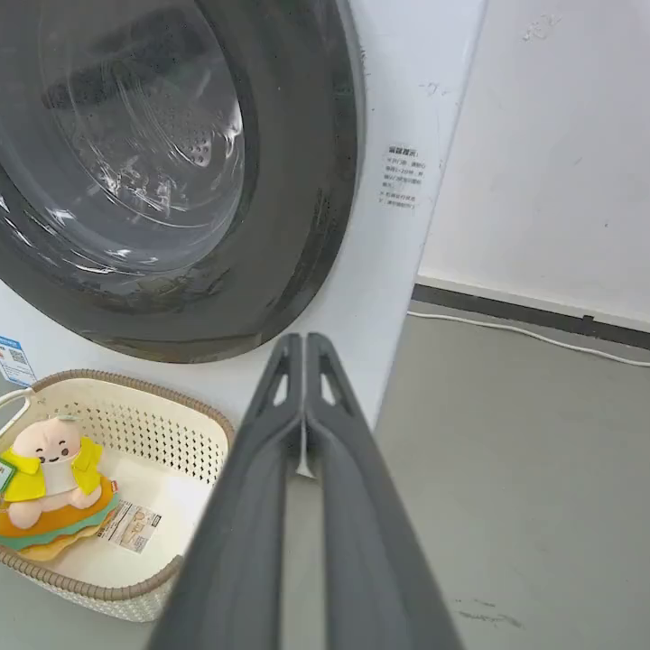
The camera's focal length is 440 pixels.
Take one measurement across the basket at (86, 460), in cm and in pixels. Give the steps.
Real span ≈ 25.6 cm
Endpoints: (35, 583), (122, 376)
Apparent span = √((122 − 35)² + (583 − 376)²) = 225 px
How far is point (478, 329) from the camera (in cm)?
95.7
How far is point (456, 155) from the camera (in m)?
0.81
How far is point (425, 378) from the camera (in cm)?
83.7
